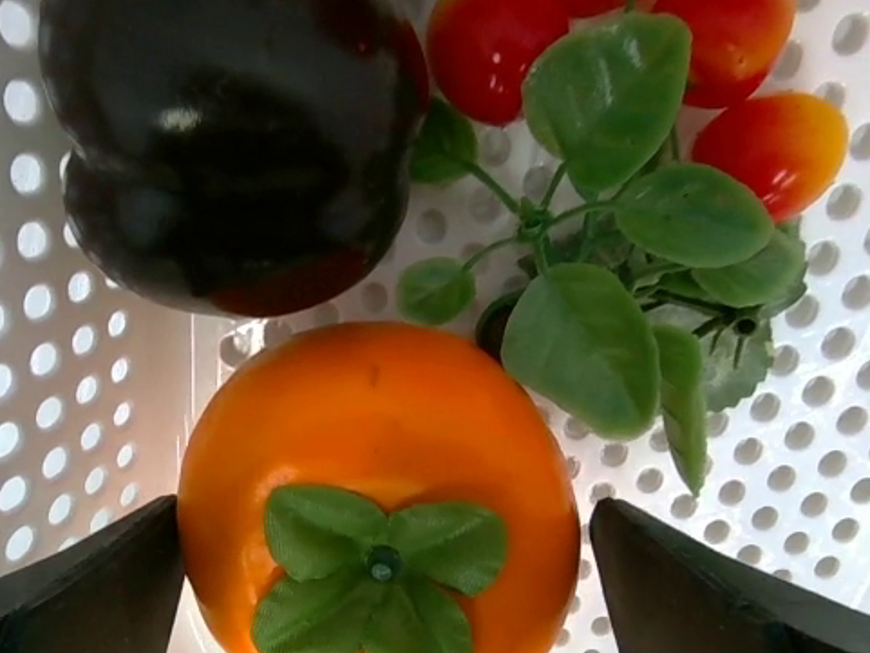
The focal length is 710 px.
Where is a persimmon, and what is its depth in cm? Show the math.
Position in the image: (387, 416)
Opposite edges: (190, 578), (568, 483)
Size in the image = √((568 − 190)² + (578 − 483)²) = 390 px
Real size ≈ 6.9 cm
Distance = focal length × real size ÷ size in the image = 710 × 6.9 ÷ 390 = 12.6 cm
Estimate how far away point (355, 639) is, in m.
0.113
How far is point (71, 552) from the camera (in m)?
0.110
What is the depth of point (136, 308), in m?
0.153
